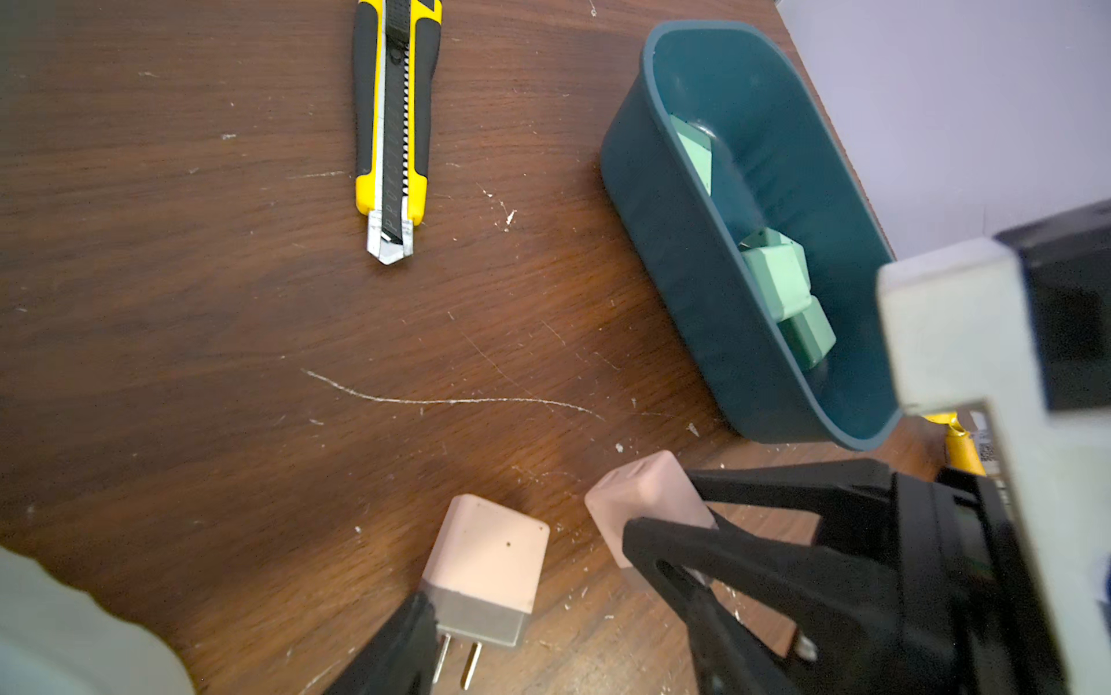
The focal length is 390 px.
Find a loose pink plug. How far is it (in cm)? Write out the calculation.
Pixel: (487, 564)
Opposite edges: (422, 576), (529, 617)
Span in the image = √((529 − 422)² + (617 − 576)²) = 115 px
True span ≈ 4.2 cm
Distance = focal length × true span ÷ span in the image = 390 × 4.2 ÷ 115 = 14.2 cm
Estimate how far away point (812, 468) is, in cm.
14.4
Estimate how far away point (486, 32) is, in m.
0.241
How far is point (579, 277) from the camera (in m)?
0.230
